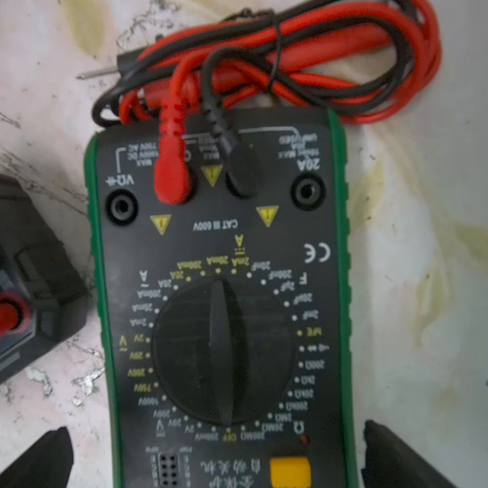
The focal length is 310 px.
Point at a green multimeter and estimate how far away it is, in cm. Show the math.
Pixel: (223, 287)
Endpoints: (102, 339), (349, 328)
Span in pixels = sqrt((349 - 102)**2 + (339 - 328)**2) = 247 px
Physical span ~ 7.6 cm
Depth = focal length * physical span / span in pixels = 310 * 7.6 / 247 = 9.5 cm
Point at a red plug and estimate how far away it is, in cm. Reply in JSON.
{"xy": [170, 170], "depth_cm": 8.5}
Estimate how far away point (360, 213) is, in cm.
11.6
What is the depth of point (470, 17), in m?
0.106
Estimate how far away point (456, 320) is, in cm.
11.7
